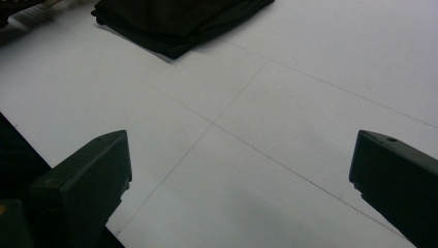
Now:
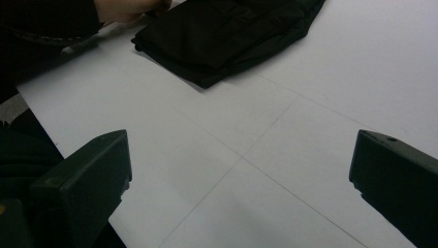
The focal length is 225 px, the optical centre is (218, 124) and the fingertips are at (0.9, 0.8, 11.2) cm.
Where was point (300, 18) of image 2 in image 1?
out of view
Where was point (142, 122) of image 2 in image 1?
[109, 97]
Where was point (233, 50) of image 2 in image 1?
[201, 17]
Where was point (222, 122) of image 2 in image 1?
[192, 91]
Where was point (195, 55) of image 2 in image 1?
[161, 24]
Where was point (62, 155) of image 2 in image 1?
[23, 137]
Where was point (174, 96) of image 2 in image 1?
[141, 69]
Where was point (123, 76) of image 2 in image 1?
[85, 52]
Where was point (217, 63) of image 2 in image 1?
[184, 32]
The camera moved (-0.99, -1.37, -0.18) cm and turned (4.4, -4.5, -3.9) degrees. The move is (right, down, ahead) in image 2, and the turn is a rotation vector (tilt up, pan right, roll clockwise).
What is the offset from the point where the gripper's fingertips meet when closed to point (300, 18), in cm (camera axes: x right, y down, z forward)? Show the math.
In image 1: out of view, so can't triangulate
Depth: about 27.7 cm
Right of the camera: about 10.2 cm
Down from the camera: about -13.2 cm
From the fingertips = (right, down, depth) - fingertips = (10.2, -13.2, 27.7) - (0.9, 0.8, 11.2) = (9.3, -14.0, 16.5) cm
Would the fingertips close on that exact spot? no
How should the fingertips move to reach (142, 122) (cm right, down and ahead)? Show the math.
In image 1: (109, 97)
Lens distortion: small
Corrected for the turn = (109, 97) rotated by (-4.4, 4.5, 3.9) degrees = (132, 109)
Disparity in y = 109 - 122 = -13 px
Pixels from centre = 109 - 124 = -15 px
Depth = (focal length * move down - pixels from centre * move ahead) / disparity = (225 * (-1.37) - (-15) * (-0.18)) / (-13) = (-308.25 - 2.7) / (-13) = -310.95 / (-13) = 23.9 cm
Right of the camera = (x - centre x) * depth / focal length = (142 - 218) * 23.9 / 225 = -8.1 cm
Down from the camera = (y - centre y) * depth / focal length = (122 - 124) * 23.9 / 225 = -0.2 cm
From the fingertips = (right, down, depth) - fingertips = (-8.1, -0.2, 23.9) - (0.9, 0.8, 11.2) = (-9.0, -1.0, 12.7) cm
Would the fingertips close on that exact spot? no
